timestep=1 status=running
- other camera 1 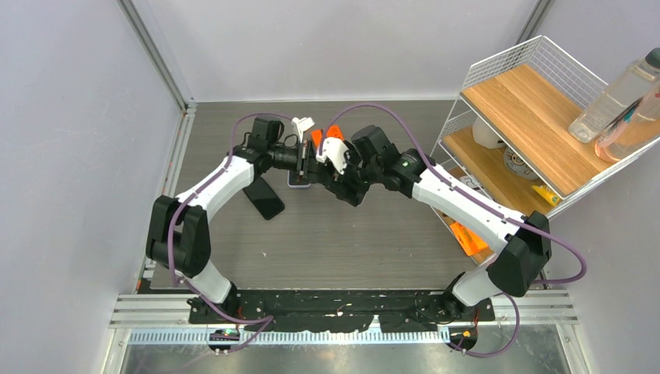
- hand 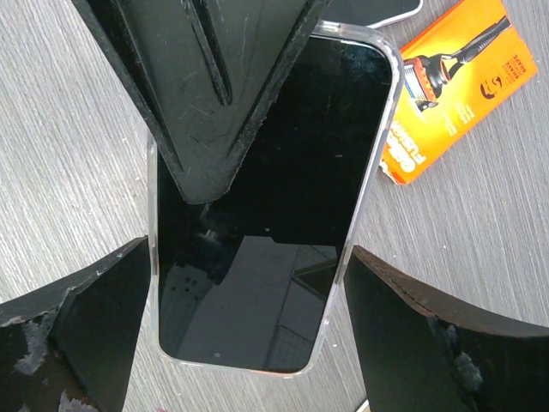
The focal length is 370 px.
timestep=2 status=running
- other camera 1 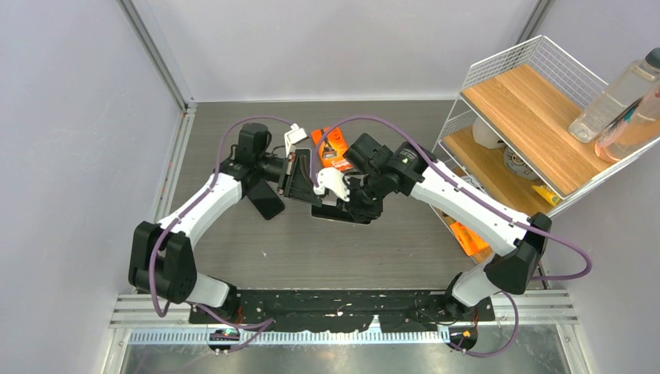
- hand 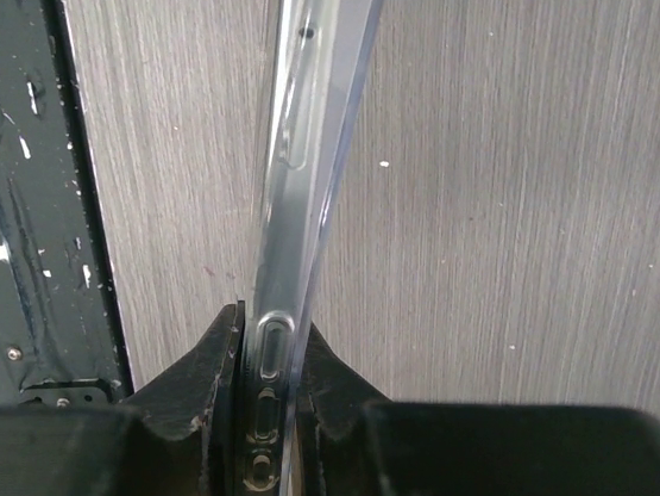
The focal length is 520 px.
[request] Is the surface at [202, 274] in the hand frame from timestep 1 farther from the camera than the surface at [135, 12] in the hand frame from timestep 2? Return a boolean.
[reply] False
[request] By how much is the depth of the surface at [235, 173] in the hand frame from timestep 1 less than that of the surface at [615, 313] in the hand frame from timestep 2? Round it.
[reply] 11 inches
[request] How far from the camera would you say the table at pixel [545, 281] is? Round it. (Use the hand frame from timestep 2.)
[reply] 15 inches
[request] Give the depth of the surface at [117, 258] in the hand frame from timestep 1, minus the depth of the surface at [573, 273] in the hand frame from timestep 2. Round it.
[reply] -10 inches
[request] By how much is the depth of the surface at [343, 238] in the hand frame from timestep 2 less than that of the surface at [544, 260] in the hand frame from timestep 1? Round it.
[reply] 3 inches
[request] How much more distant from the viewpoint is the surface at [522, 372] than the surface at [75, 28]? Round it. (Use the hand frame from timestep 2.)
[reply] 5 inches
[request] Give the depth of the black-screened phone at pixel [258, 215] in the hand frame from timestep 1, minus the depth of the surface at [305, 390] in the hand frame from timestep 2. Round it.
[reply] 2 inches
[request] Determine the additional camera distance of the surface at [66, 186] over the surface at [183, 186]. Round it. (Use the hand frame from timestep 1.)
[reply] 7 inches
